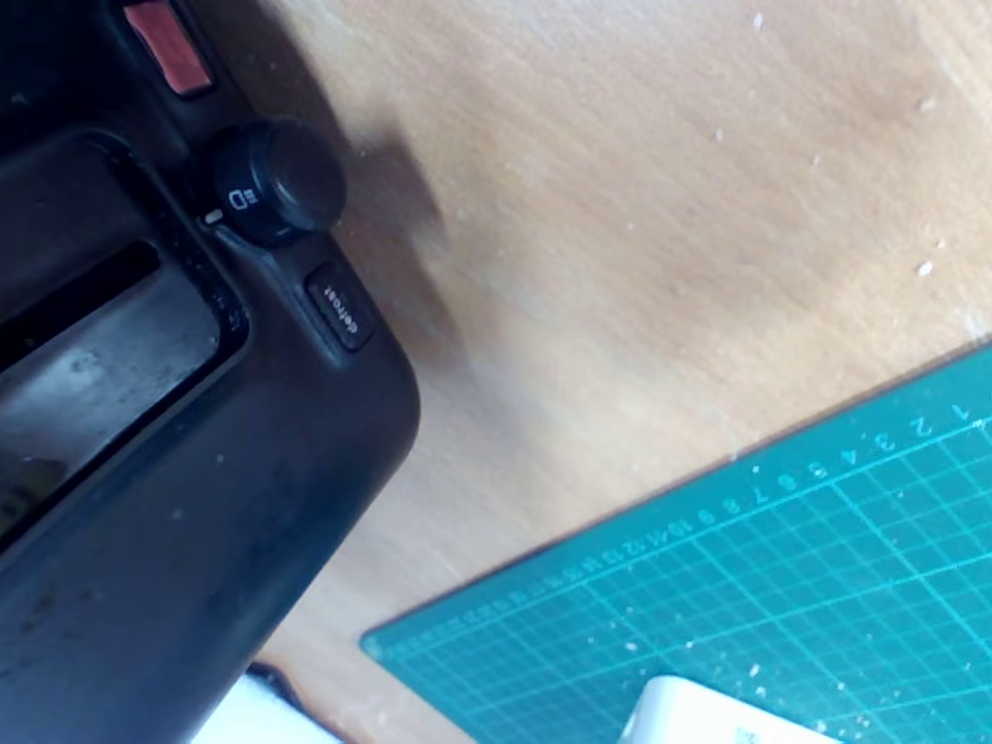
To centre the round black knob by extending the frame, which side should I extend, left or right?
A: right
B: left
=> B
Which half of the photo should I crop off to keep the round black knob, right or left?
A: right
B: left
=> A
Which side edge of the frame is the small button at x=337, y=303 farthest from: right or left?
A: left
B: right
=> B
